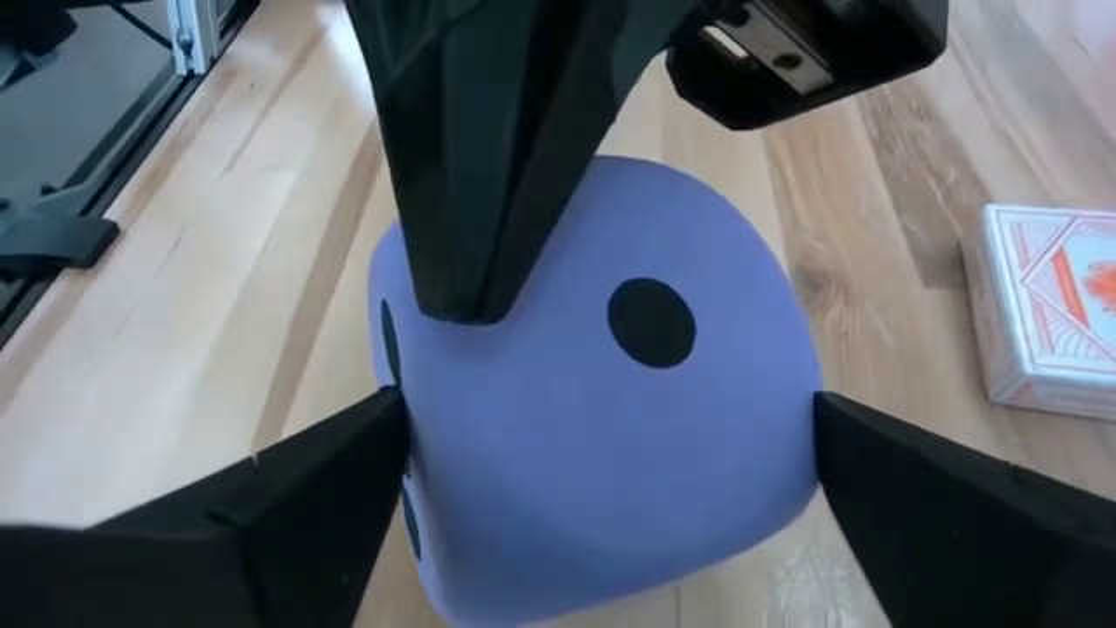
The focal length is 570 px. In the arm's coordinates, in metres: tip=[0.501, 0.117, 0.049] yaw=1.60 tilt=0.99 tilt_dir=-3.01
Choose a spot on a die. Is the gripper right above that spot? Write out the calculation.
Die: pixel (609, 402)
Going straight down, the gripper lands at: (612, 412)
Error right in the picture ≈ 0.001 m
Error up in the picture ≈ -0.006 m
Picture right, in the arm's axes = (cos(yaw), sin(yaw)) = (cos(1.60), sin(1.60)) = (-0.029, 1.000)
Picture up, in the arm's axes = (-sin(yaw), cos(yaw)) = (-1.000, -0.029)
Move = error right * picture right + error up * picture up = 0.001 * (-0.029, 1.000) + (-0.006) * (-1.000, -0.029) = (0.006, 0.001) m
Target = tip + move = (0.501, 0.117) + (0.006, 0.001) = (0.507, 0.118) m
Distance to move = sqrt(0.006^2 + 0.001^2) = 0.006 m
Lined up (within 0.02 m)? 0.006 < 0.02, so yes
